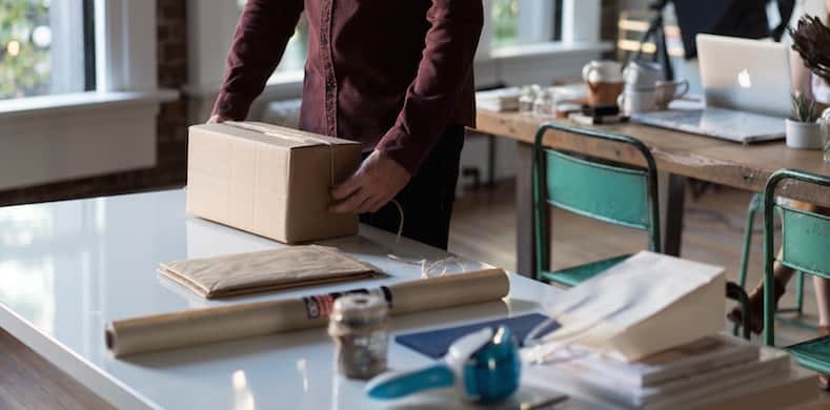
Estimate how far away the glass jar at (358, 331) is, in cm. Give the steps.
Edges: (357, 293), (357, 380)
True span ≈ 10.7 cm
Span in pixels = 380 - 293 = 87 px
Focal length ≈ 1250 px
Depth = focal length · true span / span in pixels = 1250 · 10.7 / 87 = 153.7 cm
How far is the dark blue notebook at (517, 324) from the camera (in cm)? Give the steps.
Edges: (408, 348), (558, 323)
True span ≈ 21.0 cm
Span in pixels = √((558 - 408)² + (348 - 323)²) = 152 px
Depth = focal length · true span / span in pixels = 1250 · 21.0 / 152 = 172.7 cm
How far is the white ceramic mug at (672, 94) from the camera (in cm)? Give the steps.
Edges: (655, 89), (689, 89)
True span ≈ 10.1 cm
Span in pixels = 689 - 655 = 34 px
Depth = focal length · true span / span in pixels = 1250 · 10.1 / 34 = 371.3 cm
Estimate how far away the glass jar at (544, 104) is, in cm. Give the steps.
Edges: (544, 88), (544, 115)
True span ≈ 7.9 cm
Span in pixels = 115 - 88 = 27 px
Depth = focal length · true span / span in pixels = 1250 · 7.9 / 27 = 365.7 cm
